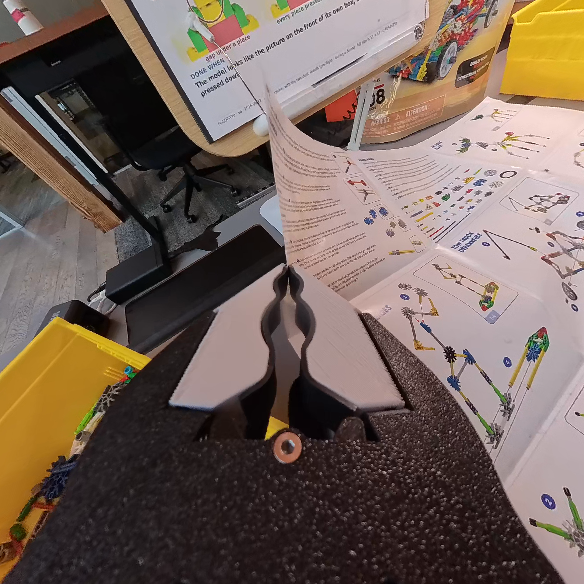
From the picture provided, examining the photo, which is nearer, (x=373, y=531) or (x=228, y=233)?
(x=373, y=531)

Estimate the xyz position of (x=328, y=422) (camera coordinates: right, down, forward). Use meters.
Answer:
(0.011, 0.039, 0.073)

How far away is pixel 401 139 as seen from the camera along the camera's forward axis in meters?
0.45

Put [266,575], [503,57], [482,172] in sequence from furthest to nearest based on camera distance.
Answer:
[503,57] > [482,172] > [266,575]

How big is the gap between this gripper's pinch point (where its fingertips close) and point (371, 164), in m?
0.28

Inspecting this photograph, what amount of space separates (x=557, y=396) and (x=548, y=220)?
19.8 cm

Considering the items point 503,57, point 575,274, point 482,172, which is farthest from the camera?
point 503,57

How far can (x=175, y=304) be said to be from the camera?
36.1cm

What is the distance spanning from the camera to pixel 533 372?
0.634 feet

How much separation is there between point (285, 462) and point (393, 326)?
15.5 centimetres

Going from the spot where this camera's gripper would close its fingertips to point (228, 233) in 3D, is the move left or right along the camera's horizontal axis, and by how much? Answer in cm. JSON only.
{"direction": "left", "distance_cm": 11.1}

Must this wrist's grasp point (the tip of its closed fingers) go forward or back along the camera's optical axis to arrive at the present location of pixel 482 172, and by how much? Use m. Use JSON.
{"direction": "forward", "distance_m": 0.188}

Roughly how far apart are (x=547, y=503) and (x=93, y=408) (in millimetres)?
408

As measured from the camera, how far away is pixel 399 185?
0.33 meters

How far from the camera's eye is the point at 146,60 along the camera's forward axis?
20.2cm

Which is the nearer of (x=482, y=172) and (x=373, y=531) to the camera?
(x=373, y=531)

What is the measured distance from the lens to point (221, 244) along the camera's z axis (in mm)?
416

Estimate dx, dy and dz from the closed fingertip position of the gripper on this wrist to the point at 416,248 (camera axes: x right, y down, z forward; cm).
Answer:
(12.2, -2.8, 8.7)

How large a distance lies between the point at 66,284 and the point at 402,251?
7.682ft

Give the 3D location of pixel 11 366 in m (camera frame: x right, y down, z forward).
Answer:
(-0.256, 0.068, 0.224)

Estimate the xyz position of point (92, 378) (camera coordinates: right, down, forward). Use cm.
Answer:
(-22.7, 9.8, 27.9)

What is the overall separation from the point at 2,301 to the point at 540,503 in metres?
2.98

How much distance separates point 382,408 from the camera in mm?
64

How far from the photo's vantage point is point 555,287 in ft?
0.75

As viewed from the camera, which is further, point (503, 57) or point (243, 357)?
point (503, 57)

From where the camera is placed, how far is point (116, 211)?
2107 mm

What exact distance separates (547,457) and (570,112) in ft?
1.59
